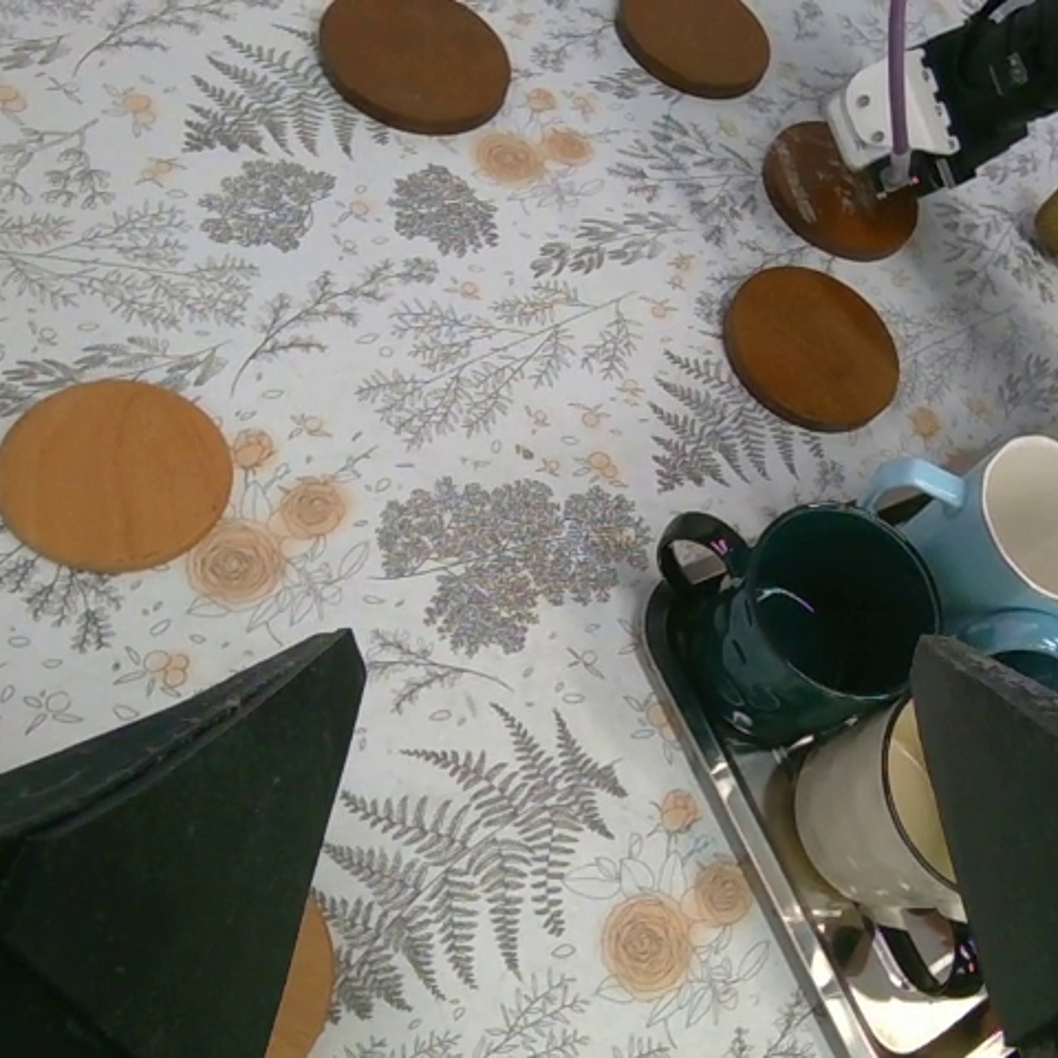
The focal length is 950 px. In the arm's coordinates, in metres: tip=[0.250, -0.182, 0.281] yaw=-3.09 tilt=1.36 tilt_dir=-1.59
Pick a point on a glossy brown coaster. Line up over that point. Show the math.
Glossy brown coaster: at (814, 353)
Spot straight below the gripper: (425, 881)
Error right in the image ≈ 0.190 m
Error up in the image ≈ 0.297 m
Image right, in the arm's axes = (cos(yaw), sin(yaw)) = (cos(-3.09), sin(-3.09)) = (-0.999, -0.052)
Image up, in the arm's axes = (-sin(yaw), cos(yaw)) = (0.052, -0.999)
Move = error right × image right + error up × image up = 0.190 × (-0.999, -0.052) + 0.297 × (0.052, -0.999) = (-0.174, -0.307) m
Target = tip + move = (0.250, -0.182) + (-0.174, -0.307) = (0.076, -0.489) m
Distance to move = √((-0.174)² + (-0.307)²) = 0.353 m
Already lined up (within 0.02 m)? 0.353 ≥ 0.02, so no
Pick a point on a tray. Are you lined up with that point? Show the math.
Tray: at (807, 909)
Spot straight below the gripper: (425, 881)
Error right in the image ≈ 0.167 m
Error up in the image ≈ -0.006 m
Image right, in the arm's axes = (cos(yaw), sin(yaw)) = (cos(-3.09), sin(-3.09)) = (-0.999, -0.052)
Image up, in the arm's axes = (-sin(yaw), cos(yaw)) = (0.052, -0.999)
Move = error right × image right + error up × image up = 0.167 × (-0.999, -0.052) + (-0.006) × (0.052, -0.999) = (-0.167, -0.003) m
Target = tip + move = (0.250, -0.182) + (-0.167, -0.003) = (0.083, -0.185) m
Distance to move = √((-0.167)² + (-0.003)²) = 0.167 m
Lined up (within 0.02 m)? 0.167 ≥ 0.02, so no
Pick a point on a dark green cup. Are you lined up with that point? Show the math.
Dark green cup: at (814, 622)
Spot straight below the gripper: (425, 881)
Error right in the image ≈ 0.174 m
Error up in the image ≈ 0.126 m
Image right, in the arm's axes = (cos(yaw), sin(yaw)) = (cos(-3.09), sin(-3.09)) = (-0.999, -0.052)
Image up, in the arm's axes = (-sin(yaw), cos(yaw)) = (0.052, -0.999)
Move = error right × image right + error up × image up = 0.174 × (-0.999, -0.052) + 0.126 × (0.052, -0.999) = (-0.167, -0.135) m
Target = tip + move = (0.250, -0.182) + (-0.167, -0.135) = (0.083, -0.317) m
Distance to move = √((-0.167)² + (-0.135)²) = 0.215 m
Lined up (within 0.02 m)? 0.215 ≥ 0.02, so no
